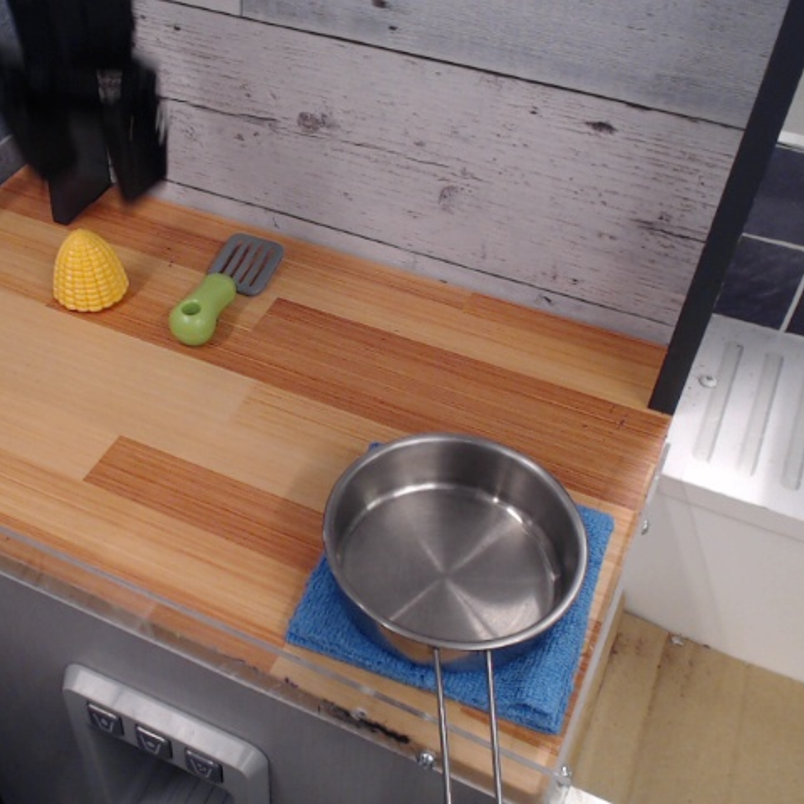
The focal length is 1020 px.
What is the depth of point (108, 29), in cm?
44.4
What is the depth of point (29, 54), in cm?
44.1
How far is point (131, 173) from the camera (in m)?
0.450
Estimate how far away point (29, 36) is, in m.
0.434
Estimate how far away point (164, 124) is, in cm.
44.0
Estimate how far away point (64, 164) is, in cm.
50.3
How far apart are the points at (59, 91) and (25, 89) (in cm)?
2.2
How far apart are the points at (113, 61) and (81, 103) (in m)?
0.031
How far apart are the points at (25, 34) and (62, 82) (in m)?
0.032
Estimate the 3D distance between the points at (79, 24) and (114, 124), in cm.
4.4
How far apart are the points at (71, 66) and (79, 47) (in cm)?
1.0
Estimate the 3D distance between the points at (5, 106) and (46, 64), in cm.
4.4
